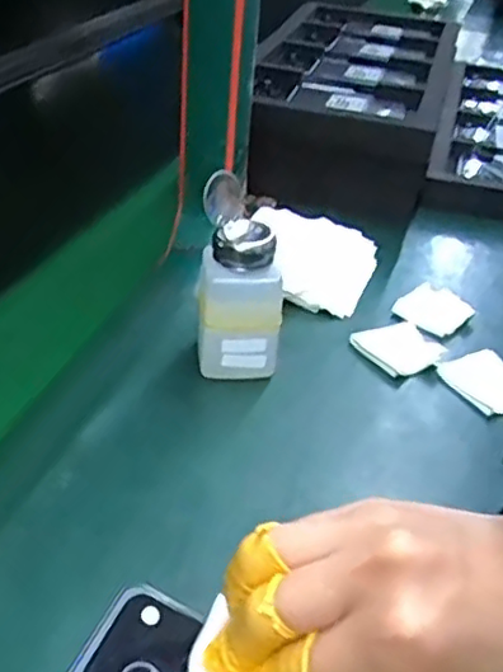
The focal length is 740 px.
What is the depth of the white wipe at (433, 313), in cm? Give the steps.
Endpoints: (405, 294), (463, 325)
Physical size ≈ 5.3 cm
Apparent size = √((463 − 405)² + (325 − 294)²) = 66 px
Depth = focal length × physical size ÷ apparent size = 740 × 5.3 ÷ 66 = 59.4 cm
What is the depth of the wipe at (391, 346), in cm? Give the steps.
Endpoints: (349, 337), (446, 350)
Physical size ≈ 7.2 cm
Apparent size = √((446 − 349)² + (350 − 337)²) = 98 px
Depth = focal length × physical size ÷ apparent size = 740 × 7.2 ÷ 98 = 54.4 cm
